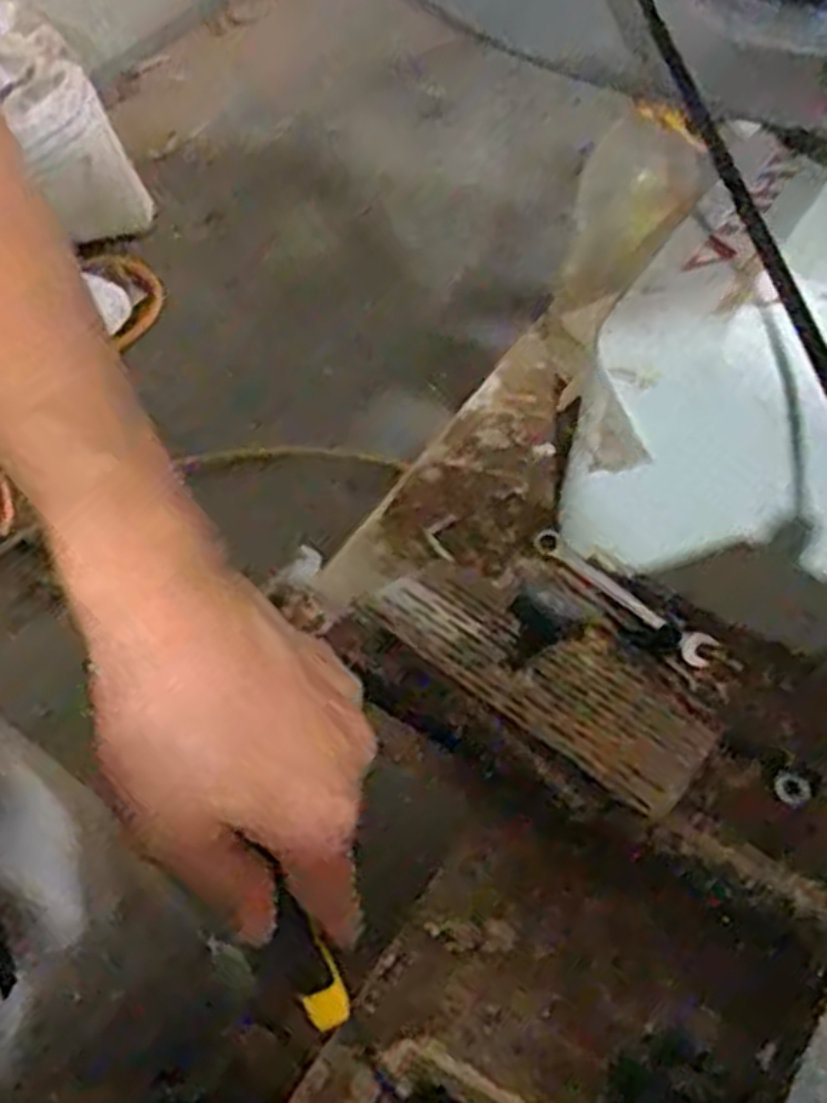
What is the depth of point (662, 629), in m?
0.82
